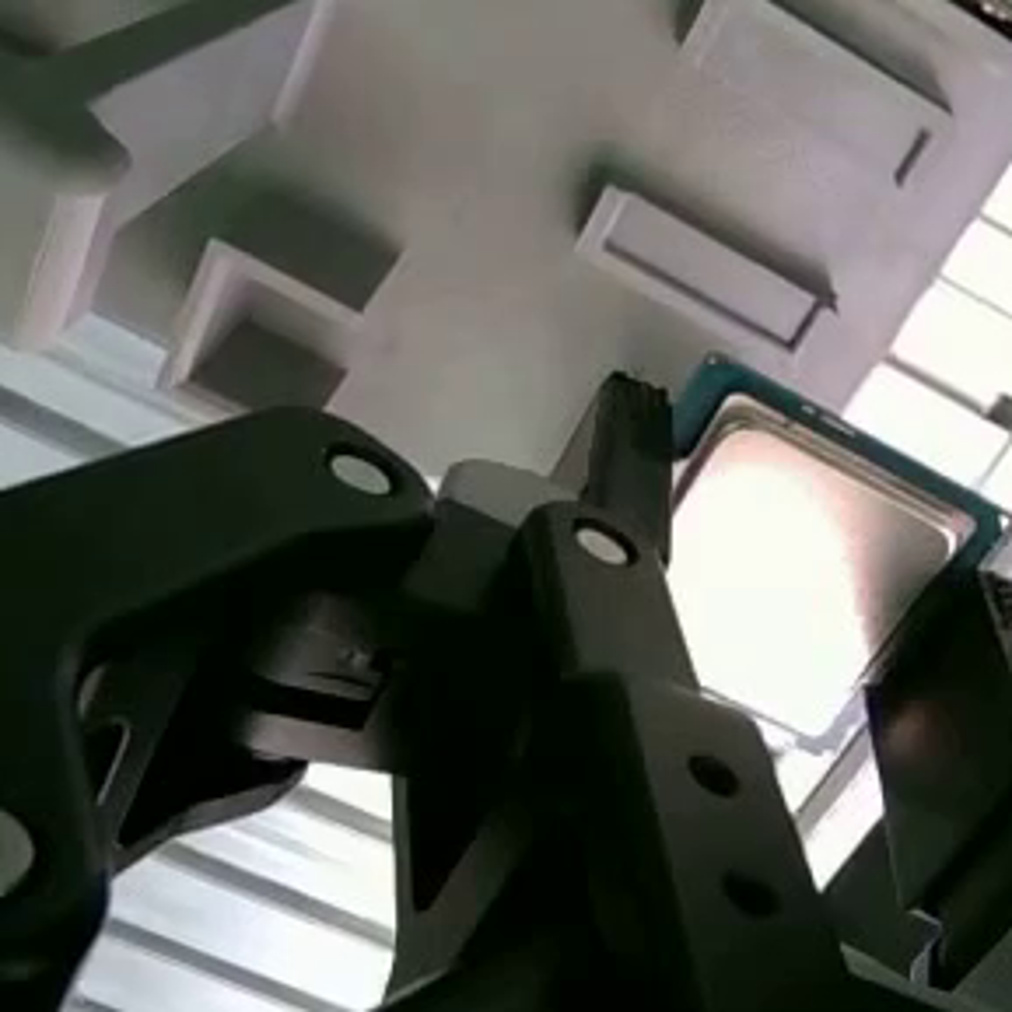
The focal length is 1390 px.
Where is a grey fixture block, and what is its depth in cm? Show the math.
Pixel: (775, 57)
Edges: (699, 13), (930, 146)
Size in the image = √((930 − 699)² + (146 − 13)²) = 267 px
Actual size ≈ 5.5 cm
Distance = focal length × actual size ÷ size in the image = 1390 × 5.5 ÷ 267 = 28.6 cm
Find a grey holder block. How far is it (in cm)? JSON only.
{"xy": [5, 162], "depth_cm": 16.9}
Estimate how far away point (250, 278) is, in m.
0.30
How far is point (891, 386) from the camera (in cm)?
33.8
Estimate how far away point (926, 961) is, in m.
0.13
